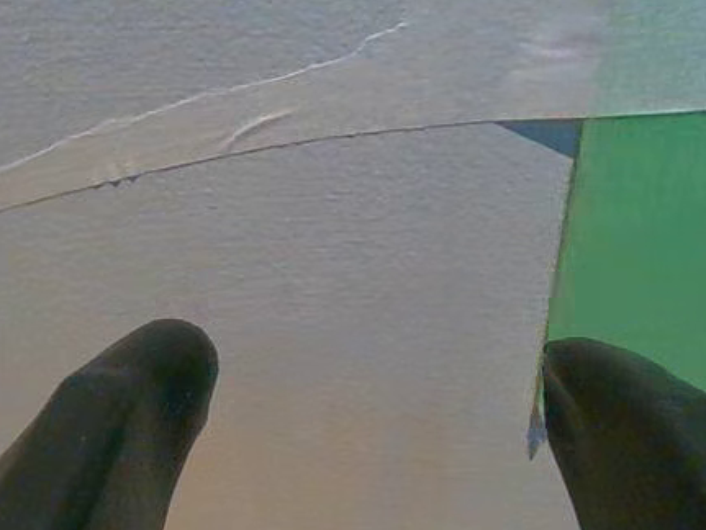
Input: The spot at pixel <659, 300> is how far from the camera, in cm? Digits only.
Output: 20.8
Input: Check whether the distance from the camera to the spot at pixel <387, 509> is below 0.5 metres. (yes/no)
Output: Yes
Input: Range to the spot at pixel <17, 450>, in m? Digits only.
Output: 0.064
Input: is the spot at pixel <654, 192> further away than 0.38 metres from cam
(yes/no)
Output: No
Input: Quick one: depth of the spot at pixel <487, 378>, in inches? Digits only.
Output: 9.1
